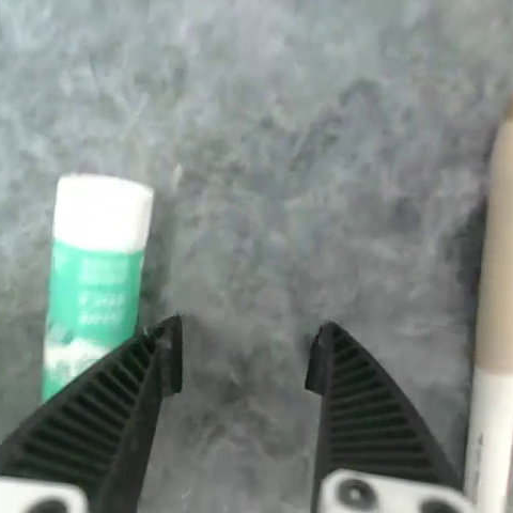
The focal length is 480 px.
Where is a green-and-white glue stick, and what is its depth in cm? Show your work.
Position in the image: (102, 218)
Endpoints: (49, 285), (139, 295)
Span in pixels = sqrt((139 - 49)^2 + (295 - 285)^2) = 91 px
True span ≈ 2.3 cm
Depth = focal length * true span / span in pixels = 480 * 2.3 / 91 = 12.1 cm
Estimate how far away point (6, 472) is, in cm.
8.1
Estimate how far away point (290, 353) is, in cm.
13.9
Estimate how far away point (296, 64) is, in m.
0.119
